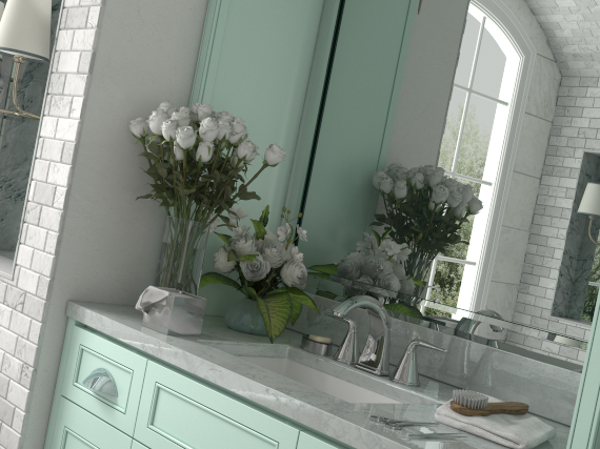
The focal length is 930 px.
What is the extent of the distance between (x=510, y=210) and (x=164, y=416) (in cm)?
106

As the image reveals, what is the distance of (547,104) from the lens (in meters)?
2.47

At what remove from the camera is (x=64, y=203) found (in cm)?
269

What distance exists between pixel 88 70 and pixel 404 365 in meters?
1.22

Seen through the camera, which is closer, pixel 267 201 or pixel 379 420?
pixel 379 420

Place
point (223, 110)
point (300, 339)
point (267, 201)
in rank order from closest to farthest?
point (223, 110)
point (300, 339)
point (267, 201)

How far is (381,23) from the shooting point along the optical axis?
2.96 m

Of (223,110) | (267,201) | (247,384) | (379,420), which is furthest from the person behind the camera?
(267,201)

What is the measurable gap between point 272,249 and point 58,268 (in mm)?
627

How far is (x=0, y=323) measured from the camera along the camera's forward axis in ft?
9.46

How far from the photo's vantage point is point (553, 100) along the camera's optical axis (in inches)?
96.9

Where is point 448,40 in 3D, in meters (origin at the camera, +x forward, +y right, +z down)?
(2.75, 0.43, -0.54)

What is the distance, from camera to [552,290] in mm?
2387

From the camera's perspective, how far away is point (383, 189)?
9.38 feet

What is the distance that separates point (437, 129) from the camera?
2.73 metres

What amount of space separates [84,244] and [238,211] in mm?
474

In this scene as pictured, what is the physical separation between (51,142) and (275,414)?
1.20 metres

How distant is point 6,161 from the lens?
11.2 ft

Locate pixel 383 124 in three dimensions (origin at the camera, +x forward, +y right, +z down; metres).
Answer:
(2.89, 0.26, -0.31)

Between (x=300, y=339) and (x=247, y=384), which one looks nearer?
(x=247, y=384)

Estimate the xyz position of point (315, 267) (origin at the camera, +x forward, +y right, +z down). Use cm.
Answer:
(303, 5, 14)

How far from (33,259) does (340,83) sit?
113 cm

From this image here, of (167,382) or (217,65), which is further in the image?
(217,65)
